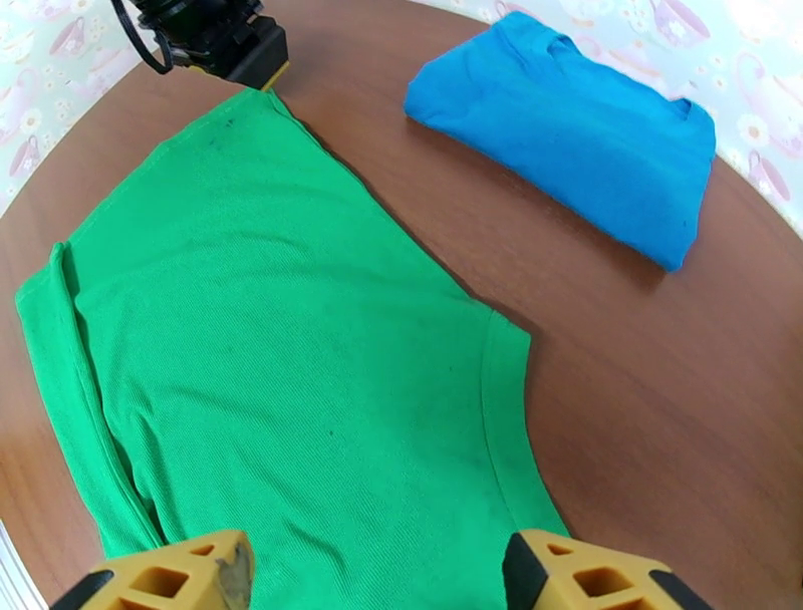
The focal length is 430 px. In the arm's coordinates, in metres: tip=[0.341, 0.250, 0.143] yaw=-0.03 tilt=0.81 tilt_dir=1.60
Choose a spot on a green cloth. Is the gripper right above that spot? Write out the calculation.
Green cloth: pixel (270, 341)
Spot straight below the gripper: (411, 504)
Offset right in the picture ~ -0.084 m
Offset up in the picture ~ 0.094 m
Picture right, in the arm's axes = (cos(yaw), sin(yaw)) = (cos(-0.03), sin(-0.03)) = (1.000, -0.030)
Picture up, in the arm's axes = (-sin(yaw), cos(yaw)) = (0.030, 1.000)
Move = offset right * picture right + offset up * picture up = -0.084 * (1.000, -0.030) + 0.094 * (0.030, 1.000) = (-0.081, 0.097) m
Target = tip + move = (0.341, 0.250) + (-0.081, 0.097) = (0.260, 0.347) m
Distance to move = sqrt((-0.081)**2 + 0.097**2) = 0.126 m
Lined up (within 0.02 m)? 0.126 >= 0.02, so no
